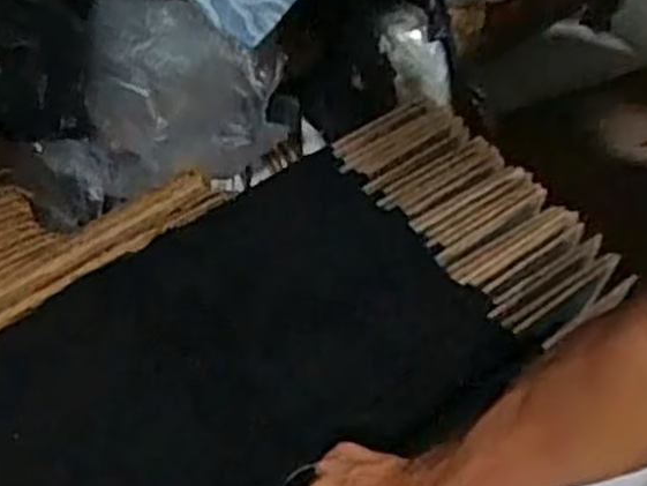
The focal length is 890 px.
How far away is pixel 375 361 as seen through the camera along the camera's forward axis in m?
0.79

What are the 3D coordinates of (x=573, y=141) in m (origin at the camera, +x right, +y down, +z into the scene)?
(0.489, -0.206, 1.862)

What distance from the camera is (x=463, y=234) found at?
2.902 feet

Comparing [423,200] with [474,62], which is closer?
[423,200]

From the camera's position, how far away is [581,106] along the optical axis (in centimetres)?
184.4

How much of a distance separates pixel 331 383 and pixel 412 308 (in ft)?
0.35

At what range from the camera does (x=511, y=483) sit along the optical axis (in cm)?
59.9

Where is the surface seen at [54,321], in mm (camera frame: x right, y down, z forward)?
(-230, 68, 744)

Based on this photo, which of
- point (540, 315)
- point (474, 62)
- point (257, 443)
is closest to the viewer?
point (257, 443)

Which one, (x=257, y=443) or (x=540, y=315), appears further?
(x=540, y=315)

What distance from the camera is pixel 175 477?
2.348 ft

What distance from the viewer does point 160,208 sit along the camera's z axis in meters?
0.83

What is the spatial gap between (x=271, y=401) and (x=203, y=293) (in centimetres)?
11.1

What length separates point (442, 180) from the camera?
3.012 ft

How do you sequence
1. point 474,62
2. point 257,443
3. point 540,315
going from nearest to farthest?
point 257,443 → point 540,315 → point 474,62

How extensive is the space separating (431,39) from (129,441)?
705 mm

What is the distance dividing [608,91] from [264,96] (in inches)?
39.76

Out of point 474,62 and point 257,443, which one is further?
point 474,62

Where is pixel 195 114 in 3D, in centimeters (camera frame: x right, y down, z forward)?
(-15.7, -15.8, 107.9)

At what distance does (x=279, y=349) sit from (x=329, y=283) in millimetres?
82

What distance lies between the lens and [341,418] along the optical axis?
0.77 m

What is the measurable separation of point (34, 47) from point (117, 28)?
111 millimetres

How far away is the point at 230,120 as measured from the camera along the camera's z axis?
106.7 cm
